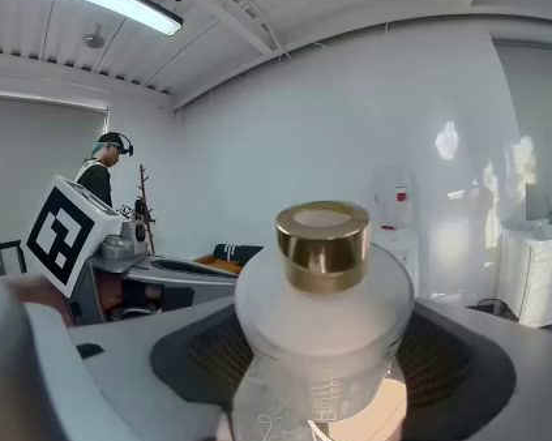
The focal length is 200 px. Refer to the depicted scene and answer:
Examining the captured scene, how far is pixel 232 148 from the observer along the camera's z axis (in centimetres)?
222.3

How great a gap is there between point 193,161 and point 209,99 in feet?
2.75

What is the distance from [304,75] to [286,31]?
50.7cm

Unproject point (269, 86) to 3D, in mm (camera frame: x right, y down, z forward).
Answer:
(-134, -1410, 1867)

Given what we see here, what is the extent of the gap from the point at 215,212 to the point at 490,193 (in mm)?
2826

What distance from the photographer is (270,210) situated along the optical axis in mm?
2037

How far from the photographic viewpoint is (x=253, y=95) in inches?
78.27

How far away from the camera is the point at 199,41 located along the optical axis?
1561mm

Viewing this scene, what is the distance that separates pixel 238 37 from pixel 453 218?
261.0cm

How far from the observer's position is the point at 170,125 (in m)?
2.59

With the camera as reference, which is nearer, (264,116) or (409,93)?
(409,93)

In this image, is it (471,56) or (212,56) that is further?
(212,56)

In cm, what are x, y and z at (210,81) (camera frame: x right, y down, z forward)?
(-89.1, -166.4, 214.0)

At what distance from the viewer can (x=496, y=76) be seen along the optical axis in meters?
0.68

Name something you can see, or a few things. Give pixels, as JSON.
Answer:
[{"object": "container", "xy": [322, 308]}]

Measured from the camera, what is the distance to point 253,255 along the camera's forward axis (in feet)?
7.29

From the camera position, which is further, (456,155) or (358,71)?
(358,71)

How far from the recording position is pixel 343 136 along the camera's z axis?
4.987 ft
